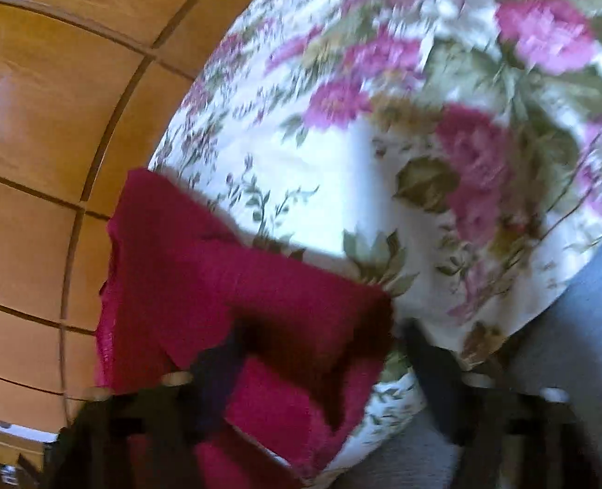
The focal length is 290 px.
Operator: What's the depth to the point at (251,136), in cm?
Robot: 17.3 cm
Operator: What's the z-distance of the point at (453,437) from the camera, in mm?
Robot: 56 mm
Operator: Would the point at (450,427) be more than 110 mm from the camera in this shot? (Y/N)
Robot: N
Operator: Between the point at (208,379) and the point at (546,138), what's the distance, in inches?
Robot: 6.5 in
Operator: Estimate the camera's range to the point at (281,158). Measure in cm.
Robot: 13.9 cm
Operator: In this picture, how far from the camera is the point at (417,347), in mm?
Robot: 88 mm
